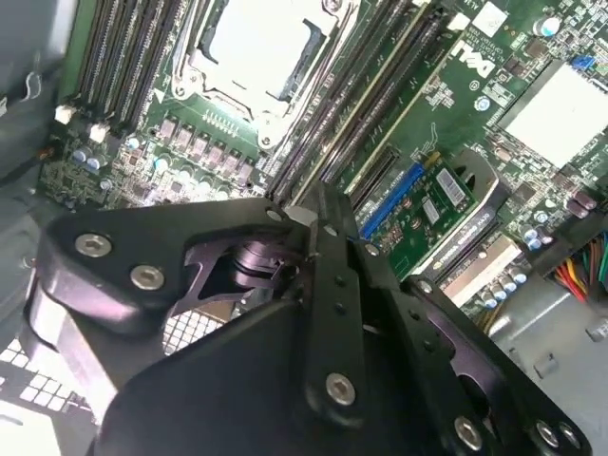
The 3D distance between pixel (429, 52) and pixel (489, 180) comes to 7.2 cm.
From where the picture was taken, pixel (489, 180) is about 16.7 cm away.
The depth at pixel (532, 289) is 26.0 cm.
The depth offset of pixel (429, 52) relative to pixel (324, 332) is 11.2 cm.
